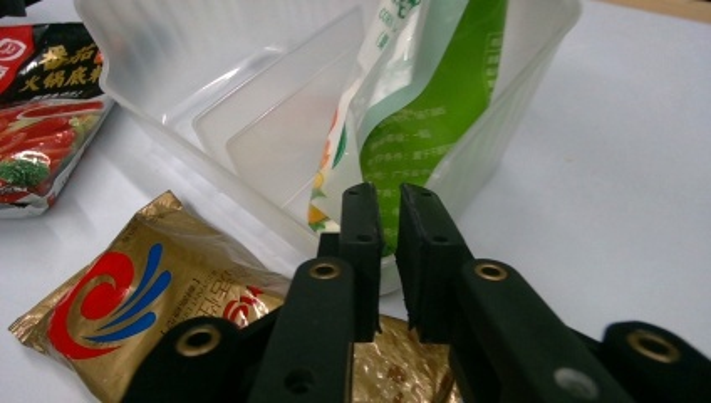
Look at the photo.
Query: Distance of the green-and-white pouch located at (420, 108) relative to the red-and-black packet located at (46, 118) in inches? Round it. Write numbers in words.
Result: ten inches
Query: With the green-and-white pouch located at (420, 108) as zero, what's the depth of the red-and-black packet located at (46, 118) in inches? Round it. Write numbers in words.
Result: four inches
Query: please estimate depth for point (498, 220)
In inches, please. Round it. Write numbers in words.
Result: eight inches
